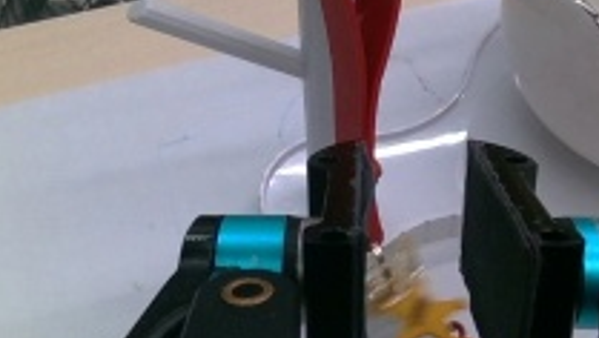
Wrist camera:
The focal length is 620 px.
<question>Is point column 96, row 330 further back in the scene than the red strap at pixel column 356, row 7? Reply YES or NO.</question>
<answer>YES</answer>
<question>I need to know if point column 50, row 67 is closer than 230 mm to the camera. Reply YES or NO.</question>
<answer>NO</answer>
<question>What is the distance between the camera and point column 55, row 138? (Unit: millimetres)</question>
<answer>~280 mm</answer>
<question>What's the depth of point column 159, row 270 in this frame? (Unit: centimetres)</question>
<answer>~23.7 cm</answer>
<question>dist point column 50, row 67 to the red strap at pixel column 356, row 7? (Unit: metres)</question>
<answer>~0.247 m</answer>
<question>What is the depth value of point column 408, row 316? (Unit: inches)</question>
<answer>~7.7 in</answer>
